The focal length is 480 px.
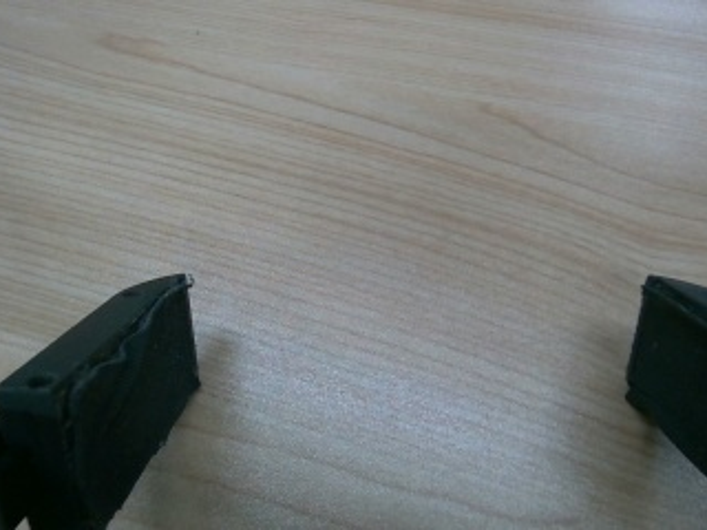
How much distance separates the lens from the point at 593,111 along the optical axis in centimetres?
13.0

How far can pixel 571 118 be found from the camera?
0.422 feet

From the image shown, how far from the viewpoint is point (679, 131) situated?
12.6 cm

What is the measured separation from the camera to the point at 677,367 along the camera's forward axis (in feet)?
0.238

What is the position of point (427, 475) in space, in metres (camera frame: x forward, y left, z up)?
(0.089, -0.014, -0.039)

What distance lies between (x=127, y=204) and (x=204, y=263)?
0.027m

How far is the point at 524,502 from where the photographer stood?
0.283 ft

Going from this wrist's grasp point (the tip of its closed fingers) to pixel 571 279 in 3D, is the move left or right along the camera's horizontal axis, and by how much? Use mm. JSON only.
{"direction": "right", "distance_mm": 36}

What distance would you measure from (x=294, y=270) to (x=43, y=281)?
0.187 feet

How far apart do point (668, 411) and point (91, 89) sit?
15.8 cm

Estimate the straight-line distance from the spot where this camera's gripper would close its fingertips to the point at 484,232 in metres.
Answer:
0.023

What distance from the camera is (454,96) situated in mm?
133

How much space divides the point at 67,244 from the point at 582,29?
0.157m

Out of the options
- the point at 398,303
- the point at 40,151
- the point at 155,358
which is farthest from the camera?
the point at 40,151

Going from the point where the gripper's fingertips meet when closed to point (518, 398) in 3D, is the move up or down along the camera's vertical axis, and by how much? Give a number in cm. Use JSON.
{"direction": "down", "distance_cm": 2.0}

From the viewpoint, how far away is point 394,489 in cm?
8.8

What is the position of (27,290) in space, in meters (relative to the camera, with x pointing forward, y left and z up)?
(0.109, 0.073, -0.006)

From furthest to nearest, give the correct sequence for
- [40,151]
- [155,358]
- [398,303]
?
[40,151], [398,303], [155,358]

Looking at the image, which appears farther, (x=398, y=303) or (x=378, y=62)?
(x=378, y=62)

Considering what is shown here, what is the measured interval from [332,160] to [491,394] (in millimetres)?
69

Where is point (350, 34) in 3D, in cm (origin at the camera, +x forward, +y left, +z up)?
(14.6, 0.1, 7.1)

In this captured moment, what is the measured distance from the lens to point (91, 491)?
59 mm

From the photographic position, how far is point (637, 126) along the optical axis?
4.99 inches

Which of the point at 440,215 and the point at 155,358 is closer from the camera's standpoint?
the point at 155,358

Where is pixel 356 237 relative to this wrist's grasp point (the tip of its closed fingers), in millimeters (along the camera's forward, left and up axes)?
(1, 12, 13)

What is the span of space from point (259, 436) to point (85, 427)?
41mm

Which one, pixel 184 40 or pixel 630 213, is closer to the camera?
pixel 630 213
